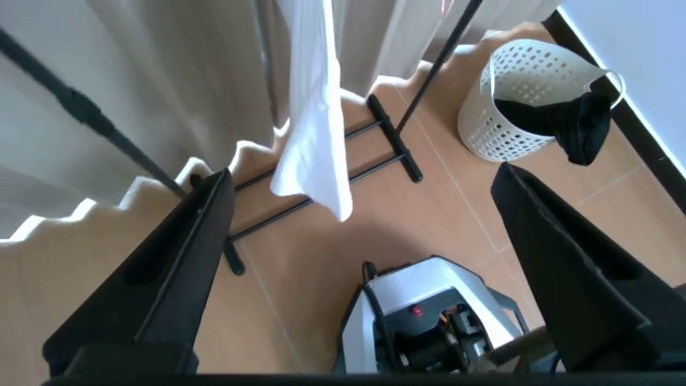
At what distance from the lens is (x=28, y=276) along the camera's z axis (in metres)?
1.158

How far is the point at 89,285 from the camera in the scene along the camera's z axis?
1.168m

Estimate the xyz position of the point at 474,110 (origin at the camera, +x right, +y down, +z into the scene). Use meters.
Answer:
(0.472, -0.282, 1.243)

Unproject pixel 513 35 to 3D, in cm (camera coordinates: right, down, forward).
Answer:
(79.6, -71.1, 160.9)

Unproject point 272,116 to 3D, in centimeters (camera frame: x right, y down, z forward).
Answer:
(-22.4, -24.7, 116.8)

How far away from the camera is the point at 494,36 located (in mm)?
1592

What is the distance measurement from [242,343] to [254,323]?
0.074 metres

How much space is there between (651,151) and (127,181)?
205.1 centimetres

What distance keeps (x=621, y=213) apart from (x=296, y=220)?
4.338 ft

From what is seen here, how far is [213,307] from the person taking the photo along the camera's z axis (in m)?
1.186

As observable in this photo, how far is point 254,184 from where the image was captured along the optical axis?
130.6 centimetres

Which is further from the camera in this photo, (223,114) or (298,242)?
(298,242)

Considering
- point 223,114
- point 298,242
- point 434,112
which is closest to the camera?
point 223,114

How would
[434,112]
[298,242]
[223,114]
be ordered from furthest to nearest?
[434,112]
[298,242]
[223,114]

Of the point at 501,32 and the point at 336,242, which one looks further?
the point at 501,32

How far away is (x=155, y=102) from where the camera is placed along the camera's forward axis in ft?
2.820

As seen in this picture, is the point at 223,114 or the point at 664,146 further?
the point at 664,146

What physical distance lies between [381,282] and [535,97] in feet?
3.254

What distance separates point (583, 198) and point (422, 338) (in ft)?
3.163

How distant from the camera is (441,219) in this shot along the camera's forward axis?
4.422 feet

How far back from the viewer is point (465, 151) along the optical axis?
4.691 feet

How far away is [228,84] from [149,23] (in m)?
0.319

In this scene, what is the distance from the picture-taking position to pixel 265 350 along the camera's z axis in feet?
3.841
